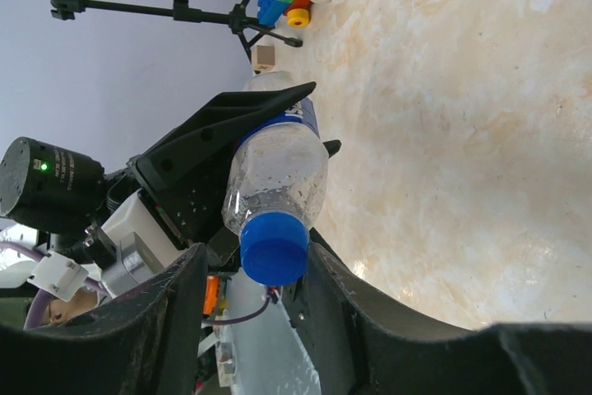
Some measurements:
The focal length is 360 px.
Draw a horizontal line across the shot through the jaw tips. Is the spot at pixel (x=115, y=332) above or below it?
below
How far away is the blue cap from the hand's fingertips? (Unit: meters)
0.009 metres
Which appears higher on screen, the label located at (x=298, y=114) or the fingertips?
the label located at (x=298, y=114)
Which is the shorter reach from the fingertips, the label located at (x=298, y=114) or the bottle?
the bottle
